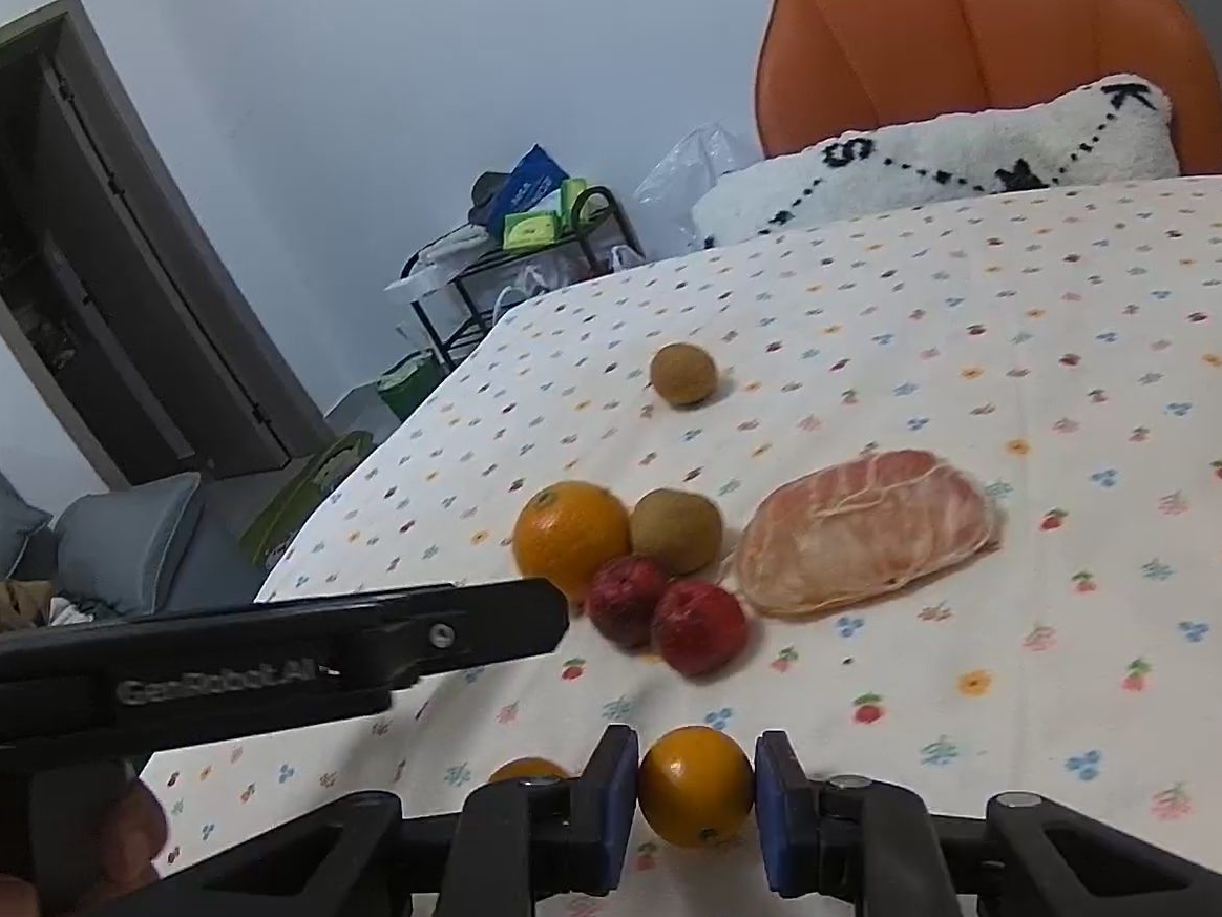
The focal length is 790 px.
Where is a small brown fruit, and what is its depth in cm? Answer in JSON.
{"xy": [681, 370], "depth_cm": 30.7}
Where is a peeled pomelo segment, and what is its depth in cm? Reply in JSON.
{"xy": [850, 532], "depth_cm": 20.5}
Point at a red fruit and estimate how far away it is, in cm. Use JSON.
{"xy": [699, 630], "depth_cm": 19.9}
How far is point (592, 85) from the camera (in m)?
1.662
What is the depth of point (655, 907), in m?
0.159
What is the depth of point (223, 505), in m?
2.766
